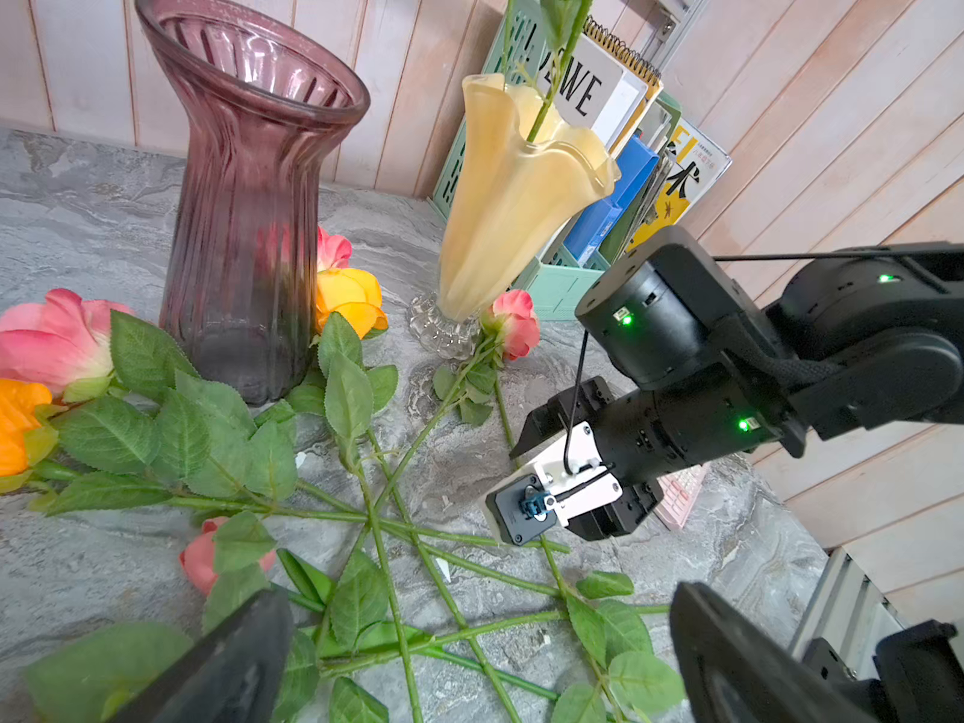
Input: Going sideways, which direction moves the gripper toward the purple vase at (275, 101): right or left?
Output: Left
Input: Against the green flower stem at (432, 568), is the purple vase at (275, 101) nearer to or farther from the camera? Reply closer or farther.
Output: Closer
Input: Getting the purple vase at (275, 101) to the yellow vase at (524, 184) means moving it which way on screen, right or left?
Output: Right
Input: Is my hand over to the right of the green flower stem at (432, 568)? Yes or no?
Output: Yes
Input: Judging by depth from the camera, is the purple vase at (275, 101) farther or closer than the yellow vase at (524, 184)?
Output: Closer
